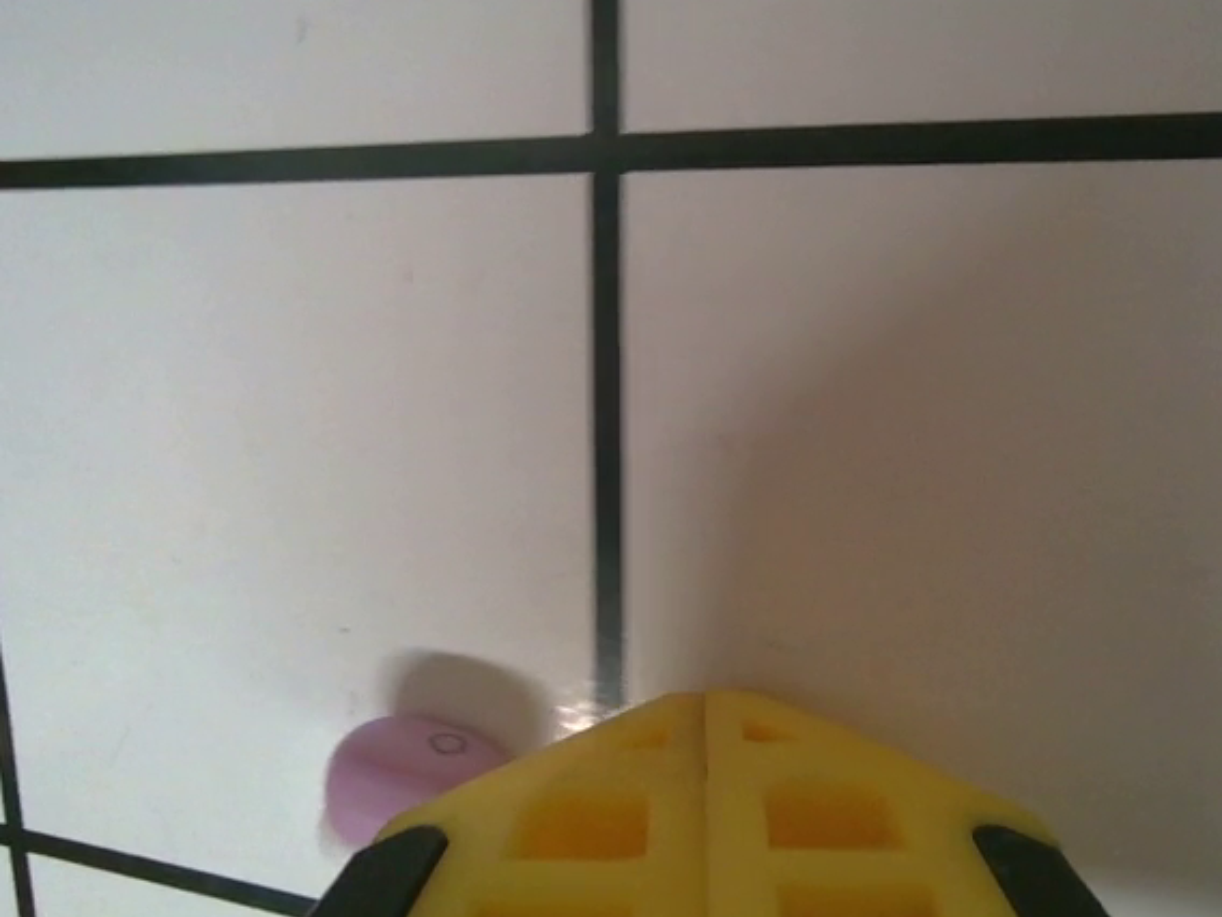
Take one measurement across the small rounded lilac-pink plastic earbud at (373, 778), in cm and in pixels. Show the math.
Actual span ≈ 1.9 cm
Edge pixels: (325, 807), (459, 728)
Span in the image = √((459 − 325)² + (807 − 728)²) = 156 px
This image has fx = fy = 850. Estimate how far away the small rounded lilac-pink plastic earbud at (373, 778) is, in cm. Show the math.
Depth = focal length × actual span / span in the image = 850 × 1.9 / 156 = 10.4 cm
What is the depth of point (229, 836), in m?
0.12
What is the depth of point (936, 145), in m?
0.08
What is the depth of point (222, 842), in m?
0.12
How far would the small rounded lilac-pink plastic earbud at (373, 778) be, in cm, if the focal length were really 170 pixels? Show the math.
Depth = focal length × actual span / span in the image = 170 × 1.9 / 156 = 2.1 cm
